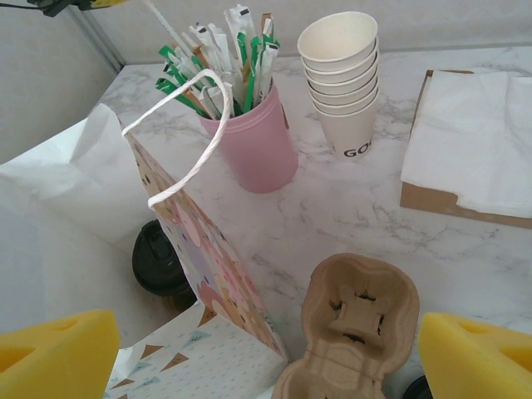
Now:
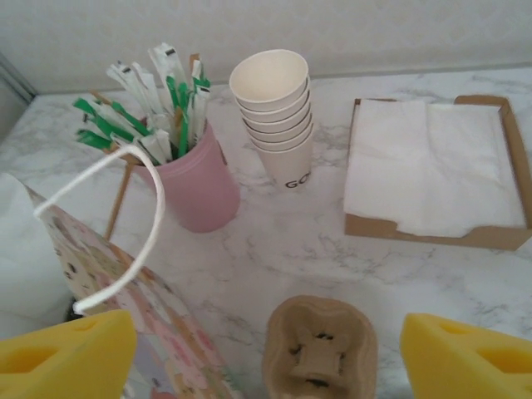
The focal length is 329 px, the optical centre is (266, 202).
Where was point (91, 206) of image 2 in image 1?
[162, 163]
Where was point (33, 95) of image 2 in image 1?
[122, 65]
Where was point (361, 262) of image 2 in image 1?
[414, 234]
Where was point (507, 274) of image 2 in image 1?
out of view
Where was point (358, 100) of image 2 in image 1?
[431, 72]
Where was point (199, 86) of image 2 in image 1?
[268, 44]
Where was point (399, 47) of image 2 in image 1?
[486, 17]
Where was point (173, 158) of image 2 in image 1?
[236, 113]
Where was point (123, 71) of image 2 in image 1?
[199, 32]
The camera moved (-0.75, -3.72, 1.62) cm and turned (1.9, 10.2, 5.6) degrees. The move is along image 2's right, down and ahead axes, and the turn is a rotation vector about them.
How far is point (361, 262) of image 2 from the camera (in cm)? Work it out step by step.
Same point in image 1: (414, 234)
Lens distortion: small
With the camera's turn undone = (414, 234) rotated by (-1.9, -10.2, -5.6) degrees = (351, 232)
Parallax in y = 232 − 262 = -30 px
Pixels from centre = 232 − 202 = 30 px
Depth = (focal length × move down − pixels from centre × move ahead) / parallax = (329 × (-3.72) − 30 × 1.62) / (-30) = (-1223.88 − 48.6) / (-30) = -1272.48 / (-30) = 42.4 cm
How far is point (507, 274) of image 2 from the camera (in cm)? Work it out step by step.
Same point in image 1: out of view, so can't triangulate
Estimated depth ≈ 38.3 cm
